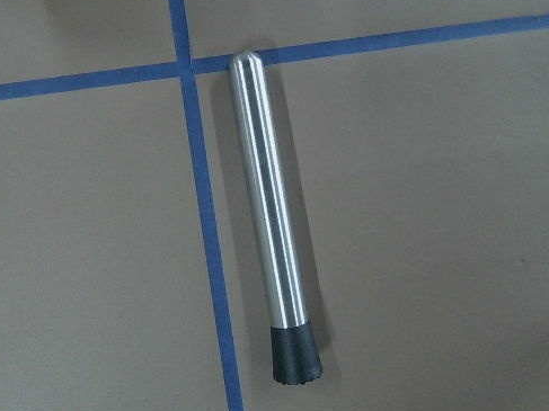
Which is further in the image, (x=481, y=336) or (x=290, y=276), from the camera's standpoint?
(x=481, y=336)

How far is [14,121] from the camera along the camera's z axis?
0.32m

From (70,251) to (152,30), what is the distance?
152mm

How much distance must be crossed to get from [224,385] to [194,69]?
0.21 m

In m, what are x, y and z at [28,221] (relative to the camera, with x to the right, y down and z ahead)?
(-0.158, 0.010, 0.329)

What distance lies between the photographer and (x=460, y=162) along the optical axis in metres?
0.36

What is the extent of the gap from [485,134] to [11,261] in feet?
1.06

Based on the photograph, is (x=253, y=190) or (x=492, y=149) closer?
(x=253, y=190)

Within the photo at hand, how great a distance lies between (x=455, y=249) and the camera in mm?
365

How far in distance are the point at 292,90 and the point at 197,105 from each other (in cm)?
6.3

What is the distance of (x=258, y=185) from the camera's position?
33.1cm

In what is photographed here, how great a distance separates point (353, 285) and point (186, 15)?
209 millimetres

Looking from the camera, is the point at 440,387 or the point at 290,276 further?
the point at 440,387

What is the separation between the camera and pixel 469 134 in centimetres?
35.9

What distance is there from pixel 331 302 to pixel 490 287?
0.362ft

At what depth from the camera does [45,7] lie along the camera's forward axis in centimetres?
31.8

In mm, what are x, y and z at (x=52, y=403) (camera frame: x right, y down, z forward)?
(-146, 130, 341)

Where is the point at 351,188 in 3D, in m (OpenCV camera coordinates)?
(0.051, -0.011, 0.352)

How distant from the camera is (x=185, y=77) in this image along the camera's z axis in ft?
1.09

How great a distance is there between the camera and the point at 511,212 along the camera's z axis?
0.37 meters

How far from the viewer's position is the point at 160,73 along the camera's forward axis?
0.33 metres
